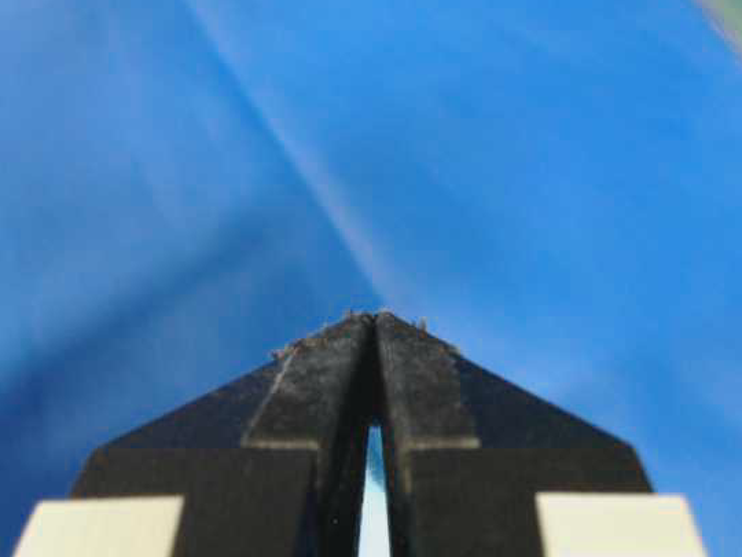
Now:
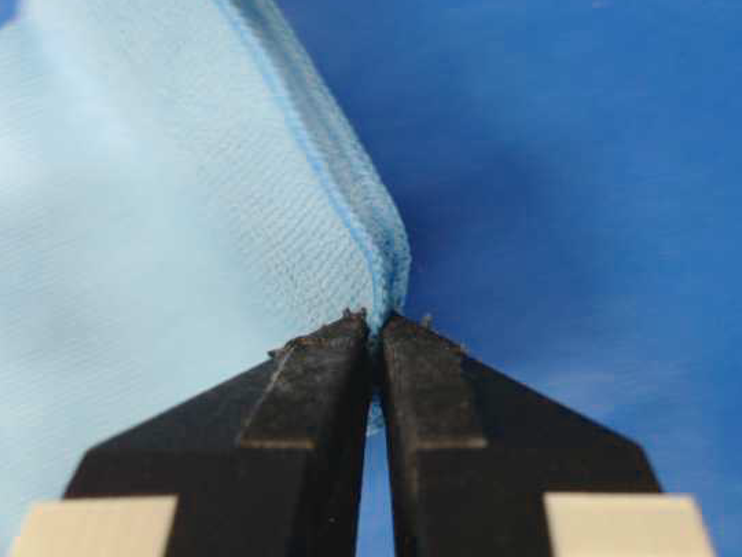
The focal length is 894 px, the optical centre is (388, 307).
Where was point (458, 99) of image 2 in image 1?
[348, 144]
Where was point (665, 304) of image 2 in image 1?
[528, 287]
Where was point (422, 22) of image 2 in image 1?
[312, 85]
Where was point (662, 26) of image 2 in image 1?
[503, 68]
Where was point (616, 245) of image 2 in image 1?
[485, 245]
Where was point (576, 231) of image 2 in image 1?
[453, 238]
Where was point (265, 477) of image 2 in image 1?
on the gripper
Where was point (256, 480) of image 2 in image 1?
on the gripper
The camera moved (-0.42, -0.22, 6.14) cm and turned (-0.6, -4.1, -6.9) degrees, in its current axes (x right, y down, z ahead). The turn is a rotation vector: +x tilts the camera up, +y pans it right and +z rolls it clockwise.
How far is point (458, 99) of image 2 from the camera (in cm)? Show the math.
In image 1: (348, 144)
Lens distortion: small
Without the rotation = (348, 144) rotated by (0.6, 4.1, 6.9) degrees = (432, 135)
Disparity in y = 135 − 99 = 36 px
Pixels from centre = 135 − 307 = -172 px
Depth = (focal length × move down − pixels from centre × move ahead) / disparity = (894 × (-0.22) − (-172) × 6.14) / 36 = (-196.68 − (-1056.08)) / 36 = 859.4 / 36 = 23.9 cm
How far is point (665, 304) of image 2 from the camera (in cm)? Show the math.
In image 1: (528, 287)
Lens distortion: small
Without the rotation = (528, 287) rotated by (0.6, 4.1, 6.9) degrees = (596, 298)
Disparity in x = 596 − 665 = -69 px
Pixels from centre = 596 − 388 = 208 px
Depth = (focal length × move right − pixels from centre × move ahead) / disparity = (894 × (-0.42) − 208 × 6.14) / (-69) = (-375.48 − 1277.12) / (-69) = -1652.6 / (-69) = 24.0 cm
